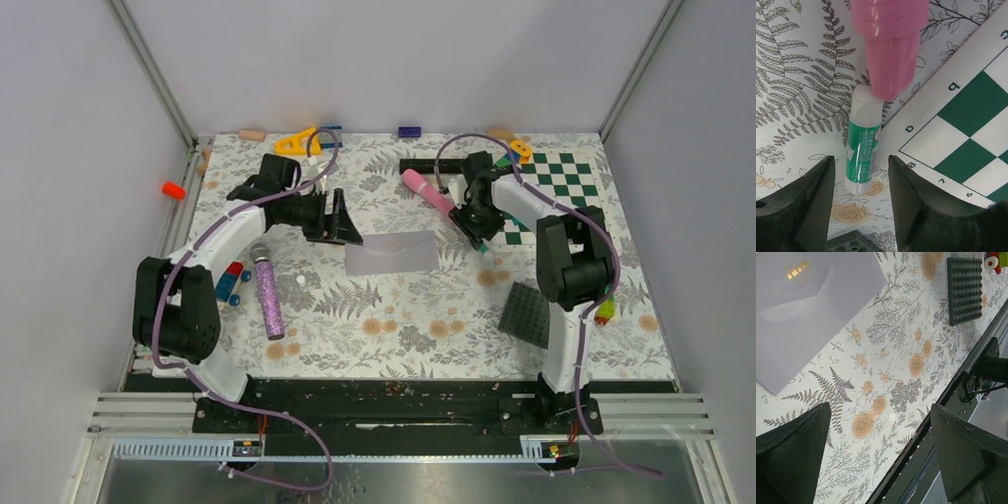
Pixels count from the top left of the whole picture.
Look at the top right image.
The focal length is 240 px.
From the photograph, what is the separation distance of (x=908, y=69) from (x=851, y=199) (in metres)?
0.131

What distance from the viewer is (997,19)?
0.128m

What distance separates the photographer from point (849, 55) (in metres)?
0.126

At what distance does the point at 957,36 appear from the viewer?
0.131m

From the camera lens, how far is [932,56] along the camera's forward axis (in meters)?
0.135

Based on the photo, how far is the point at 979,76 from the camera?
0.147 meters

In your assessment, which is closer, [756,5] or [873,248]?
[756,5]

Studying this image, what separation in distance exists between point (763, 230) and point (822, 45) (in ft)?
0.322

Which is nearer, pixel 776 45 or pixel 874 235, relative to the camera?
pixel 776 45

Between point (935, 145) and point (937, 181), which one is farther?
point (937, 181)

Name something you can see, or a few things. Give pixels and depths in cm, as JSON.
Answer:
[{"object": "pink cylinder", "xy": [891, 44], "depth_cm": 9.9}, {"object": "green-and-white glue stick", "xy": [863, 147], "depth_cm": 14.1}]

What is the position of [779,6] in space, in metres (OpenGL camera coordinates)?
(-0.047, 0.055, -0.106)

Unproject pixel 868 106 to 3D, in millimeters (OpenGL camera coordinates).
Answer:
(-8, 10, -127)

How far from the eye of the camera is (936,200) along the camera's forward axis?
78 millimetres

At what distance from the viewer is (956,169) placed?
0.196m

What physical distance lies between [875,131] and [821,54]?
5.1cm

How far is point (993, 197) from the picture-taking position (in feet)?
0.755
